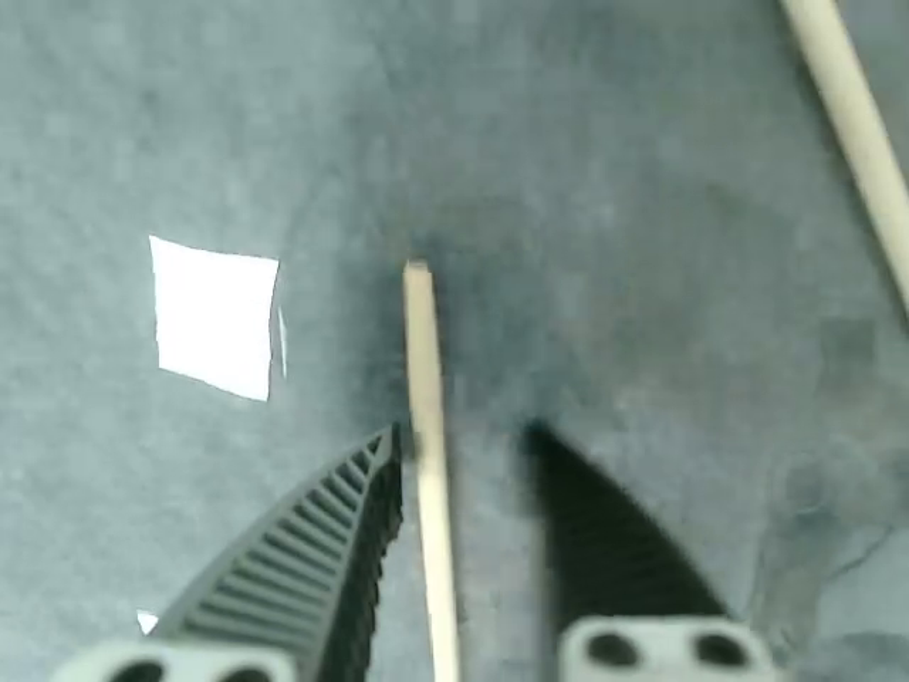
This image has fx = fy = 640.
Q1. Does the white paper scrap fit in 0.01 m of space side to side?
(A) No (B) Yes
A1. (A)

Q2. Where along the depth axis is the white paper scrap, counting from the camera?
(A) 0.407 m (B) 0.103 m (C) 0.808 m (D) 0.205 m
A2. (B)

